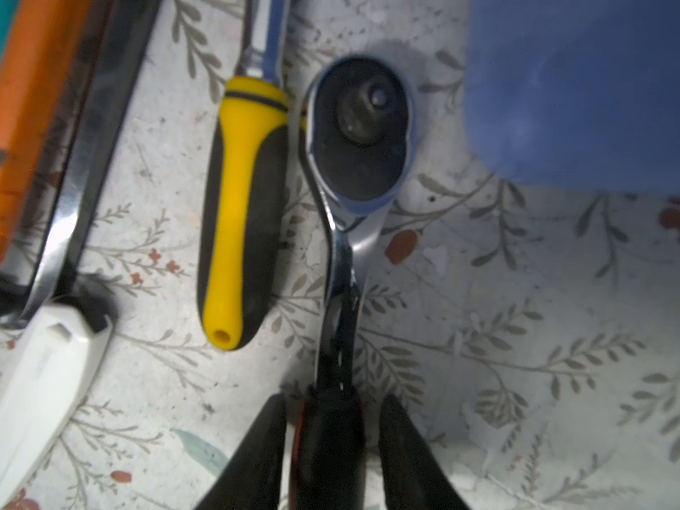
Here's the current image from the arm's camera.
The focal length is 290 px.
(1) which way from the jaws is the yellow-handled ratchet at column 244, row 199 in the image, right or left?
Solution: left
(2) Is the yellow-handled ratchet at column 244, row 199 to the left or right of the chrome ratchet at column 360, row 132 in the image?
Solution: left
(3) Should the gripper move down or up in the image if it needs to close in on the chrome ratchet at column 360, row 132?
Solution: up
